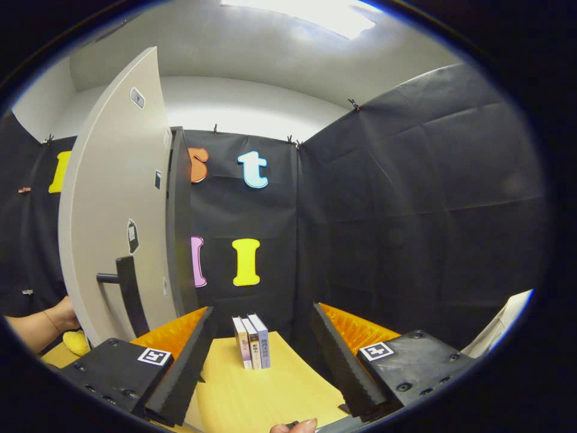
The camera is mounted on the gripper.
[request] Give the 3D distance separating the surface at x=260, y=201 and the surface at x=353, y=132. Measure in centimeters.
[reply] 42.1
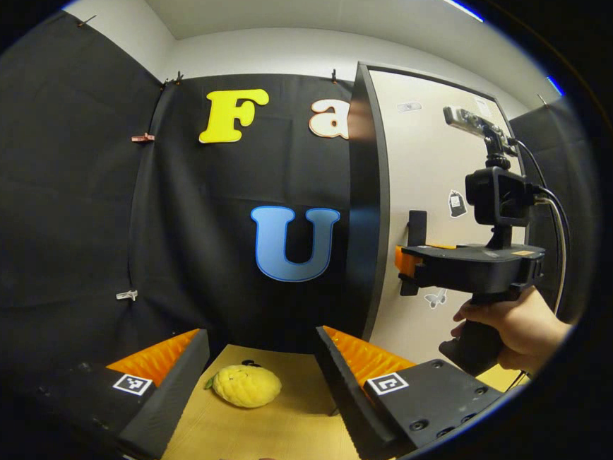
[request] Give the 3D distance separating the yellow lemon-like toy at x=244, y=386 and the surface at x=272, y=359. Measure in centimeters.
[reply] 31.7
